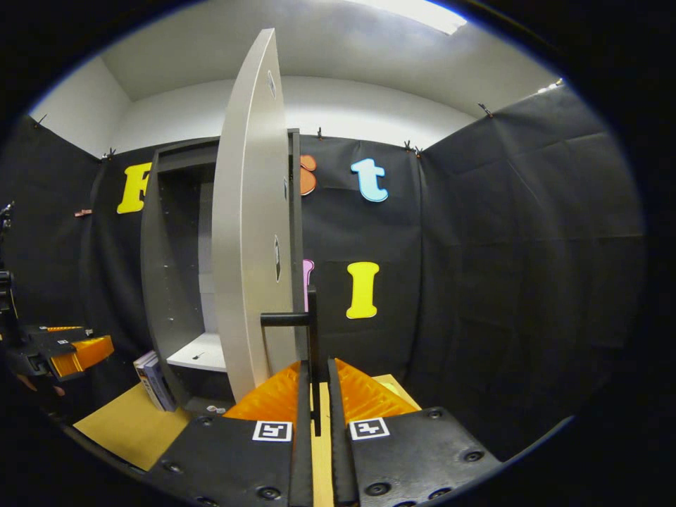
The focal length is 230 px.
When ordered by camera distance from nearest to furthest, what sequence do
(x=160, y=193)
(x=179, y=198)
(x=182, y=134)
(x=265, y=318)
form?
(x=265, y=318)
(x=160, y=193)
(x=179, y=198)
(x=182, y=134)

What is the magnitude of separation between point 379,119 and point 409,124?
8.79 inches

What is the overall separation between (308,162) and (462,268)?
0.840 meters

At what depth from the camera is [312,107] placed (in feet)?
3.672

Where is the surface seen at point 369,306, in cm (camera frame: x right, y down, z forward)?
(14.6, 27.1, 100.5)

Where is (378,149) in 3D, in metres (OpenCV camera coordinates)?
(0.228, -0.620, 1.087)

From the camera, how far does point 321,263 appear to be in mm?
949

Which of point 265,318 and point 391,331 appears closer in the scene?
point 265,318

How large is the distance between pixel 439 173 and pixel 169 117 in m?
1.477

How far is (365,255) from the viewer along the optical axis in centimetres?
100.6

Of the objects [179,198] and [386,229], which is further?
[386,229]

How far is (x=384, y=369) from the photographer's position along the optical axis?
1025 millimetres

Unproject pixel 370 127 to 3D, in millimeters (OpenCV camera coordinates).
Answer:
(211, -835, 1153)

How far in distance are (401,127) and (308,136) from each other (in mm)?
649

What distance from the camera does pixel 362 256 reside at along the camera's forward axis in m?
1.003

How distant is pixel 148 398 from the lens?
42.9 cm

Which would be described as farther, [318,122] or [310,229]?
[318,122]

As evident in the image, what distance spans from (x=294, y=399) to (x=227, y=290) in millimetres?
68

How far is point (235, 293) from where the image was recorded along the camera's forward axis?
3.87 inches

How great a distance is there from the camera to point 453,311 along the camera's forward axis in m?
0.866

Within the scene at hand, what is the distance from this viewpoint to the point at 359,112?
3.881 feet

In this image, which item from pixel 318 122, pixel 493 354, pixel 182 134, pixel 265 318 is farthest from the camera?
pixel 318 122

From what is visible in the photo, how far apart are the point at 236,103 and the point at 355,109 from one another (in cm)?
143.6
